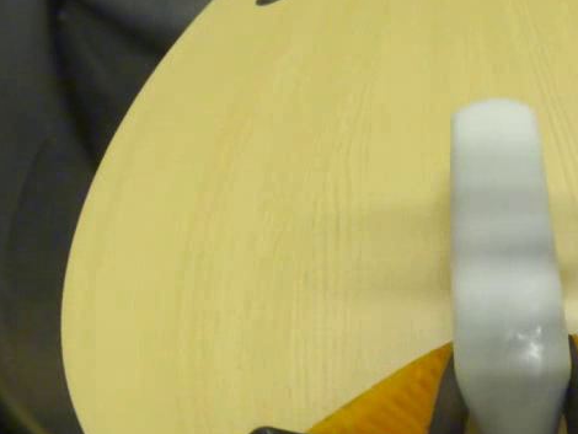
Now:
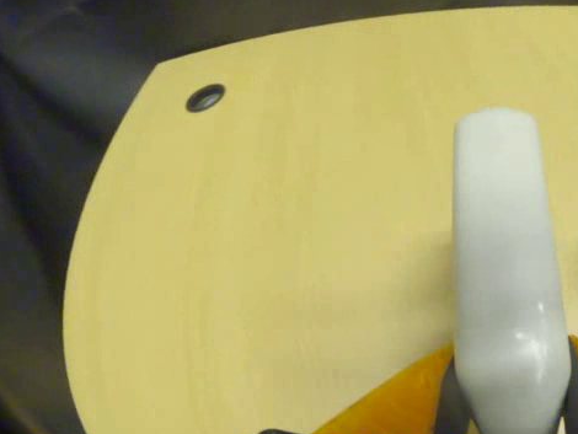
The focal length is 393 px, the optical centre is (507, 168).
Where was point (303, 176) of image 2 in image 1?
[357, 49]
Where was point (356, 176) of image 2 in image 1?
[412, 47]
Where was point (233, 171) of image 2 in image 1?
[288, 50]
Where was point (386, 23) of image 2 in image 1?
out of view
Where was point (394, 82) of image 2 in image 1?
out of view
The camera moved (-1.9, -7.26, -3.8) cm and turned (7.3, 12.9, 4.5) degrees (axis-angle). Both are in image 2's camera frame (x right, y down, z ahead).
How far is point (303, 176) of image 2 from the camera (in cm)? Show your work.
Match in image 1: (357, 49)
Lens distortion: too large to triangulate
Estimated depth ≈ 31.6 cm
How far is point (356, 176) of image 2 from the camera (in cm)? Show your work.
Match in image 1: (412, 47)
Lens distortion: too large to triangulate
Estimated depth ≈ 32.1 cm
